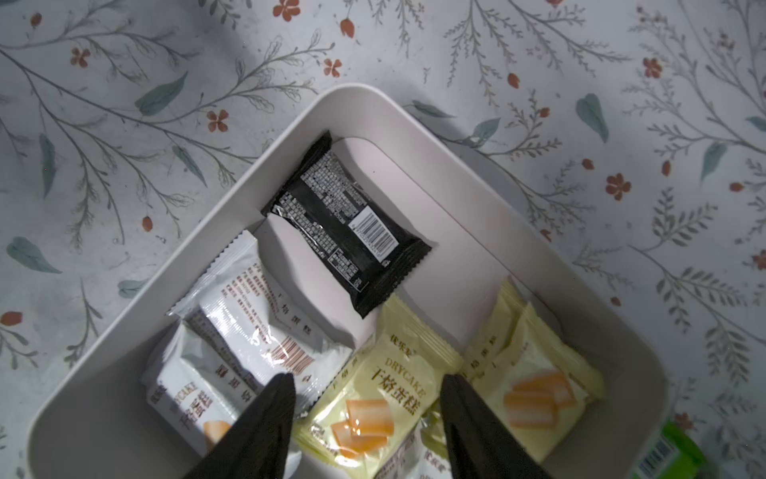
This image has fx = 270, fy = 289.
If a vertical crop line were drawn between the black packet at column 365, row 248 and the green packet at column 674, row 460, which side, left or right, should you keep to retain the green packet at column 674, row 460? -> right
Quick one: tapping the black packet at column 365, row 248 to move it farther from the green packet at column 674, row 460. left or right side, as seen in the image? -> right
